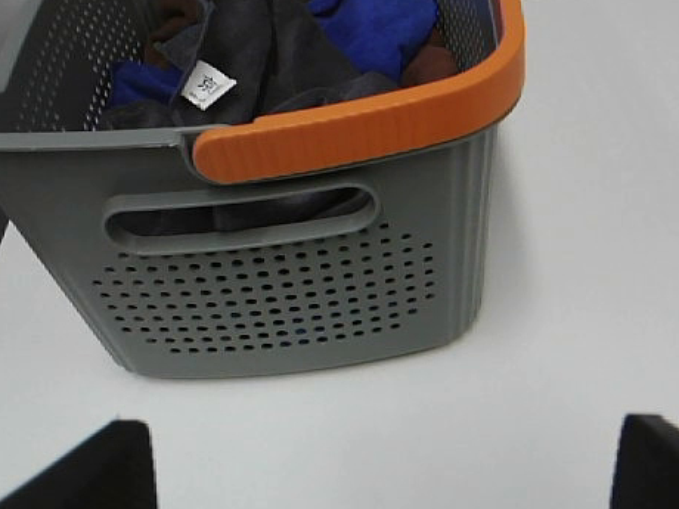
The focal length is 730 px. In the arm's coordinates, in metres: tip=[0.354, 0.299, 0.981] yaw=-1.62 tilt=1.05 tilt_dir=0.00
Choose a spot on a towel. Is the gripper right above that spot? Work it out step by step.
Towel: at (250, 46)
Going straight down, the gripper lands: below the picture
Offset right in the picture ~ -0.093 m
Offset up in the picture ~ 0.359 m
Picture right, in the arm's axes = (cos(yaw), sin(yaw)) = (cos(-1.62), sin(-1.62)) = (-0.049, -0.999)
Picture up, in the arm's axes = (-sin(yaw), cos(yaw)) = (0.999, -0.049)
Move = offset right * picture right + offset up * picture up = -0.093 * (-0.049, -0.999) + 0.359 * (0.999, -0.049) = (0.363, 0.075) m
Target = tip + move = (0.354, 0.299) + (0.363, 0.075) = (0.717, 0.374) m
Length of the move = sqrt(0.363**2 + 0.075**2) = 0.371 m
Lined up (within 0.02 m)? 0.371 >= 0.02, so no
